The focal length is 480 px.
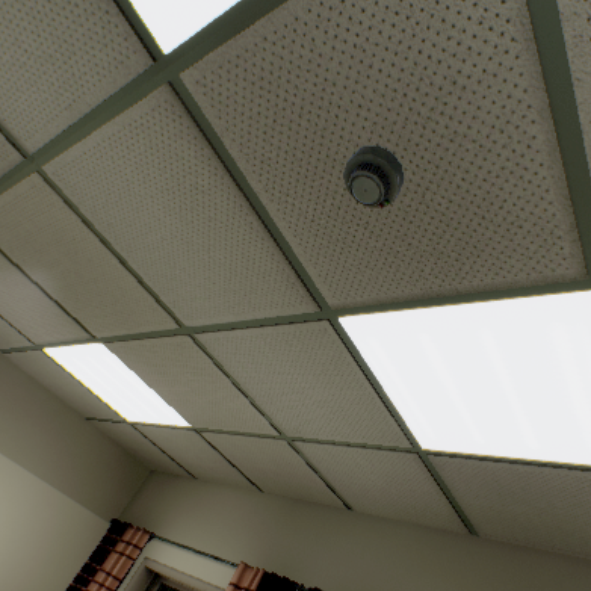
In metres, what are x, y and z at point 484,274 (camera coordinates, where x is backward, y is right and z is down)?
(-1.51, 0.60, -0.06)

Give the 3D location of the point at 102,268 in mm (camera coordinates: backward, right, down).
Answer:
(-2632, -983, -116)

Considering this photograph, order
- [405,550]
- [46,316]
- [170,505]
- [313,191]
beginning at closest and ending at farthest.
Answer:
[313,191] < [405,550] < [46,316] < [170,505]

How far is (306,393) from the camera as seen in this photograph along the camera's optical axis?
2569 millimetres

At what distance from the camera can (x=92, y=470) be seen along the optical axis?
199 inches

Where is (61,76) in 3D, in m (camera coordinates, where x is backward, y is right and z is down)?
(-1.83, -0.77, -0.71)

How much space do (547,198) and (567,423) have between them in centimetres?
100

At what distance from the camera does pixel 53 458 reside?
4.80 metres

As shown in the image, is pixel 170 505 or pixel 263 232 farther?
pixel 170 505

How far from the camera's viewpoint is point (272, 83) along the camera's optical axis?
1.44m

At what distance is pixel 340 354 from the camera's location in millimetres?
2169

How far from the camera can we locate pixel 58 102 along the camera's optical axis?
1922mm

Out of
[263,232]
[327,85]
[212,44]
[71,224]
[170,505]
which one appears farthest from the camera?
[170,505]

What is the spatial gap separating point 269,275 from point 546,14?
126 cm

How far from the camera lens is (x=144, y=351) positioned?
3147mm

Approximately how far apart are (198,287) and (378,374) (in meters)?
0.93

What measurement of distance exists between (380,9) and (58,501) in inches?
202

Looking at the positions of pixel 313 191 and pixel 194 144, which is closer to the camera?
pixel 313 191

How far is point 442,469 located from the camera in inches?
96.9

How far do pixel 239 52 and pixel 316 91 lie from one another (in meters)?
0.23

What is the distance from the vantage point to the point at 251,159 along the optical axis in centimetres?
166

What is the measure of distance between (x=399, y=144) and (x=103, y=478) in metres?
5.00

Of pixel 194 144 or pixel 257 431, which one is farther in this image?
pixel 257 431
